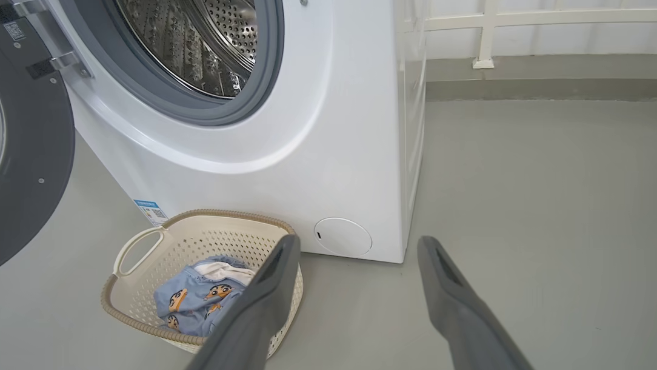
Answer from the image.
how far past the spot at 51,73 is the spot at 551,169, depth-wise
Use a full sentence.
The distance from the camera to the spot at 551,169 exceeds that to the spot at 51,73 by 20.3 cm.
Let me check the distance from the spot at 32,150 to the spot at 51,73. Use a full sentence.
The estimated distance from the spot at 51,73 to the spot at 32,150 is 11.0 cm.
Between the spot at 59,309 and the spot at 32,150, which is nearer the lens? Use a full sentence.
Of the spot at 32,150 and the spot at 59,309, the shallower in depth is the spot at 32,150.
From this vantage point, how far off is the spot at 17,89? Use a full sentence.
The estimated depth of the spot at 17,89 from the camera is 39.9 cm.
